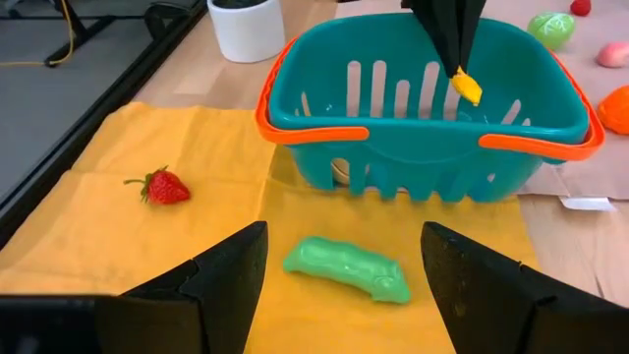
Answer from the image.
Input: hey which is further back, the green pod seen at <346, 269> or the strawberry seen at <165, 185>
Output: the strawberry
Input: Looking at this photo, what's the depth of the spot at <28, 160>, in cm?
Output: 156 centimeters
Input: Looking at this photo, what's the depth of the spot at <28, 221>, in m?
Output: 0.28 meters
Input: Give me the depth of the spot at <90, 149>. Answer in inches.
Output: 13 inches
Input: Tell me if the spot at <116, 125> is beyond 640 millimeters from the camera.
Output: no
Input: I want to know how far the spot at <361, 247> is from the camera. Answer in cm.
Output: 24 centimeters
